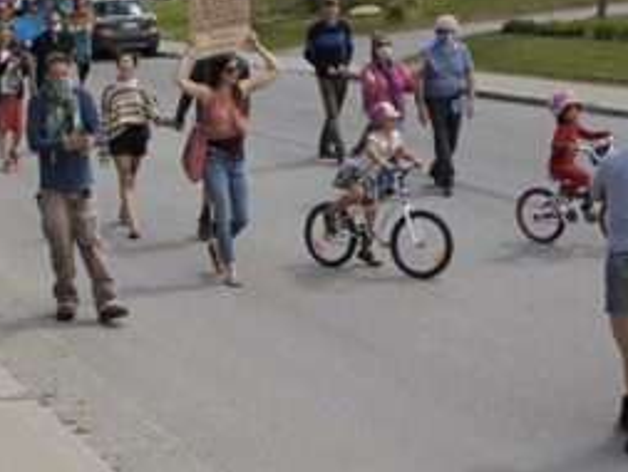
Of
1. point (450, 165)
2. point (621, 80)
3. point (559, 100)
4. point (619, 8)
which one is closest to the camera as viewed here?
point (559, 100)

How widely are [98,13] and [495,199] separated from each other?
23.2m

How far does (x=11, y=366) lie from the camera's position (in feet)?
32.1

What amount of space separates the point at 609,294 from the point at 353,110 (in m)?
16.4

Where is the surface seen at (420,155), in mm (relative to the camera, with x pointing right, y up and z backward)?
(1255, 951, -18781)

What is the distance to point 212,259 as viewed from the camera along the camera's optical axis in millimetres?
12503

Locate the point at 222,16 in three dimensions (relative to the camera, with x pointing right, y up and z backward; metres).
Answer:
(-0.72, 1.72, -12.42)

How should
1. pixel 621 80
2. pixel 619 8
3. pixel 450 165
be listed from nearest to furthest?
1. pixel 450 165
2. pixel 621 80
3. pixel 619 8

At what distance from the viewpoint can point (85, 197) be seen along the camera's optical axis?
35.8 feet

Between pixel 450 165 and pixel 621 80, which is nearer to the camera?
pixel 450 165

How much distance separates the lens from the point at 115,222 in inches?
585

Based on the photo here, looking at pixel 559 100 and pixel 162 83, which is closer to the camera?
pixel 559 100

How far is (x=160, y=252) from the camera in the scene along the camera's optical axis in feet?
44.0

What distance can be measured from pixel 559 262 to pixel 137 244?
3.65 metres

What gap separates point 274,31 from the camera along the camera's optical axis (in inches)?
1671

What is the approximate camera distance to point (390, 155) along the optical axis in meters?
12.5

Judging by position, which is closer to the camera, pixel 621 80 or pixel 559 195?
pixel 559 195

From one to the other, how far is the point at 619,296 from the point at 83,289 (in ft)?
17.6

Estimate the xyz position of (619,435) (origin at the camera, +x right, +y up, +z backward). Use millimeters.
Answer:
(1531, -1002, -8089)

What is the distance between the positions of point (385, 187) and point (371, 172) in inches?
7.7

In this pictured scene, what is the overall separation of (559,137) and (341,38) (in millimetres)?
5662

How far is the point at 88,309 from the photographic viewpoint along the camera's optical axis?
446 inches

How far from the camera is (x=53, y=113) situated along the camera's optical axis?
1081cm
